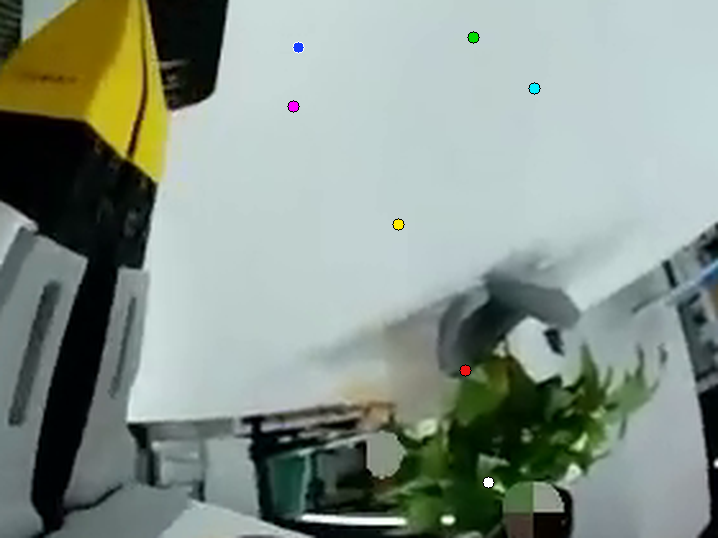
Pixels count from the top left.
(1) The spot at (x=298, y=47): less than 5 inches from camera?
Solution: no
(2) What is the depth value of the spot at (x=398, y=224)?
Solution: 14.5 inches
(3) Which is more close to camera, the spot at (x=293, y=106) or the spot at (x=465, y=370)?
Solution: the spot at (x=293, y=106)
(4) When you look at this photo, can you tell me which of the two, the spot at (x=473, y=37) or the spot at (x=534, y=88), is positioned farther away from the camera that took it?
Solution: the spot at (x=534, y=88)
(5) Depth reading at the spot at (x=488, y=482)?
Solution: 23.1 inches
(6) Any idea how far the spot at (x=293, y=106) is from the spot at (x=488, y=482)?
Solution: 20.7 inches
